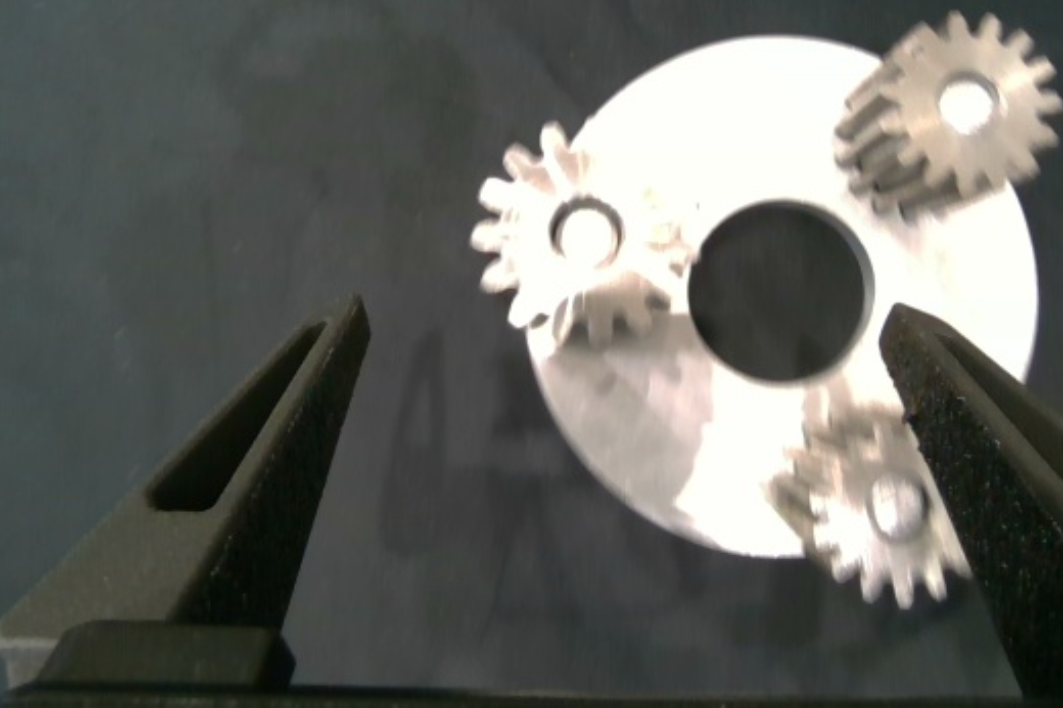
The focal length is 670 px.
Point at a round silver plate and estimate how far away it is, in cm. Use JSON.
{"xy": [714, 131], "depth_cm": 17.6}
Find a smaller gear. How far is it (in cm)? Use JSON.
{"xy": [859, 502], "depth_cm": 14.8}
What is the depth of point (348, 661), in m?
0.182
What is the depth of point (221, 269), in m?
0.185
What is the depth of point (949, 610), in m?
0.184
